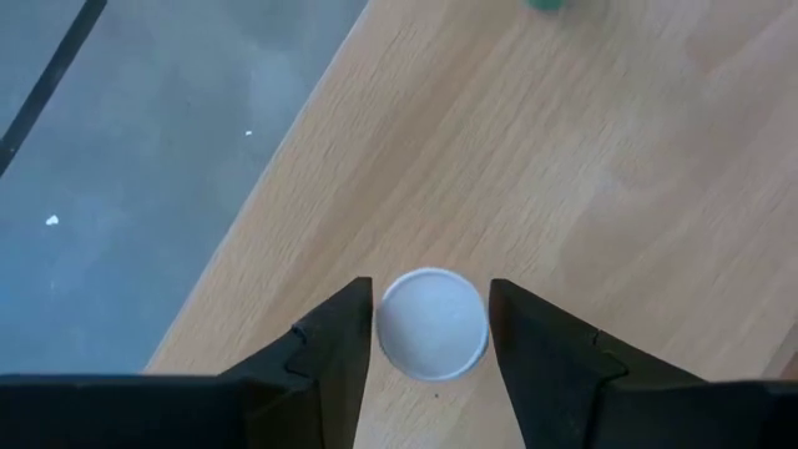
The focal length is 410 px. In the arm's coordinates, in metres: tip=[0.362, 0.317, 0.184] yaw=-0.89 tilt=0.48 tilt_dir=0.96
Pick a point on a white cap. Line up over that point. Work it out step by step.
White cap: pixel (430, 311)
Going straight down, the gripper lands at: (438, 298)
Offset right in the image ~ -0.001 m
Offset up in the image ~ -0.003 m
Image right, in the arm's axes = (cos(yaw), sin(yaw)) = (cos(-0.89), sin(-0.89)) = (0.629, -0.777)
Image up, in the arm's axes = (-sin(yaw), cos(yaw)) = (0.777, 0.629)
Move = offset right * image right + offset up * image up = -0.001 * (0.629, -0.777) + (-0.003) * (0.777, 0.629) = (-0.003, -0.001) m
Goal = tip + move = (0.362, 0.317) + (-0.003, -0.001) = (0.359, 0.316) m
Distance to move = sqrt((-0.003)**2 + (-0.001)**2) = 0.003 m
Lined up before the move (within 0.02 m)? 0.003 < 0.02, so yes
